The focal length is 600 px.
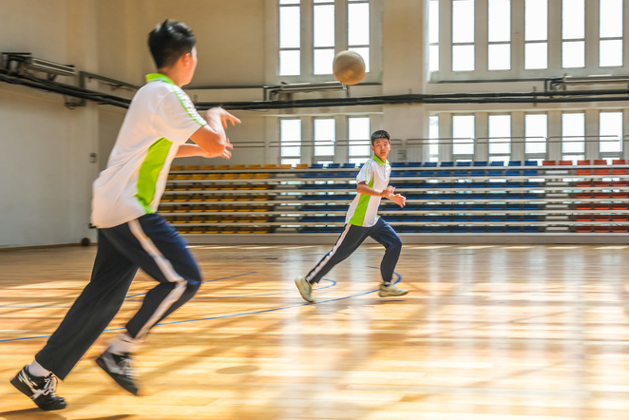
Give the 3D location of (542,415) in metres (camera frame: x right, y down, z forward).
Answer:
(0.88, 0.79, 2.31)

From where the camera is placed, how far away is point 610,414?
91.4 inches

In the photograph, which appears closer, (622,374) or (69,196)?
(622,374)

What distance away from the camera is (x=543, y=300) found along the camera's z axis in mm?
5602

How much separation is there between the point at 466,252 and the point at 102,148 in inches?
414

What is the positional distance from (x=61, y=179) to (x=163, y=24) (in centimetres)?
1437

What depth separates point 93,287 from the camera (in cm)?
250

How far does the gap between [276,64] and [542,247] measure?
905 centimetres

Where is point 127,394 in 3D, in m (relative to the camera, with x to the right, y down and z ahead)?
(-0.83, 0.83, 2.68)

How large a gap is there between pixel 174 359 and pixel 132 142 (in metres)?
1.48

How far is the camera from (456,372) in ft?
9.93

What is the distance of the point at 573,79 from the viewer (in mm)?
16045

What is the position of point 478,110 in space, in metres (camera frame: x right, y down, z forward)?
(4.51, -2.73, 16.53)

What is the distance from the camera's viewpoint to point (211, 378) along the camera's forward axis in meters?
2.95

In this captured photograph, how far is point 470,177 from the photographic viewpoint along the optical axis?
51.2 ft

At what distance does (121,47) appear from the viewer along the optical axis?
57.8 ft

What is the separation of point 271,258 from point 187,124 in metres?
8.79

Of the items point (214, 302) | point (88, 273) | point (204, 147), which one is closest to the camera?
point (204, 147)

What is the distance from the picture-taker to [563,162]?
615 inches

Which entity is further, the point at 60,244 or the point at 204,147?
the point at 60,244

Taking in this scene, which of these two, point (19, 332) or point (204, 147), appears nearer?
point (204, 147)

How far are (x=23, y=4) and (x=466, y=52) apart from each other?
11502 mm

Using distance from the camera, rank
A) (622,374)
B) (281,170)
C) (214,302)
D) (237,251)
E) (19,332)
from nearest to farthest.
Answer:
(622,374), (19,332), (214,302), (237,251), (281,170)
